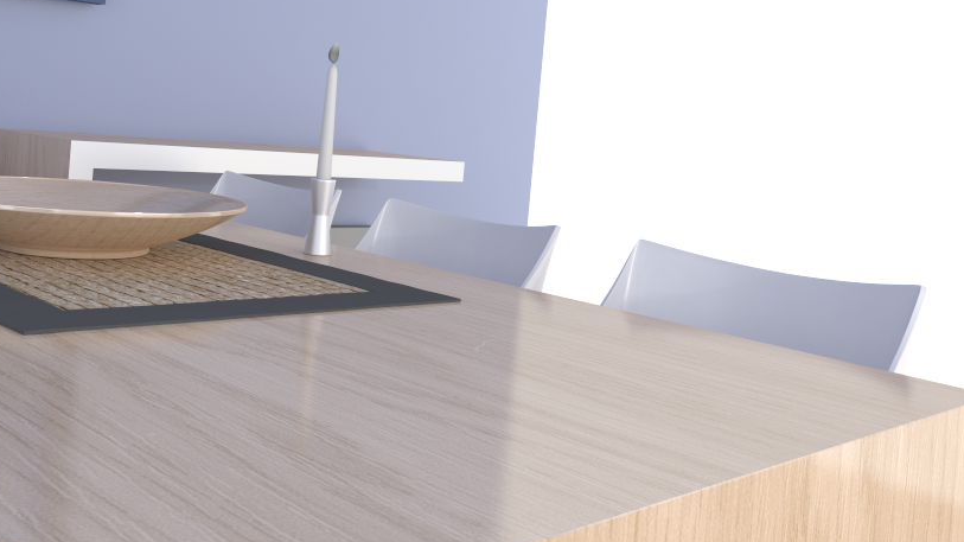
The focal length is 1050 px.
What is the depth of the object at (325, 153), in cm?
171.6
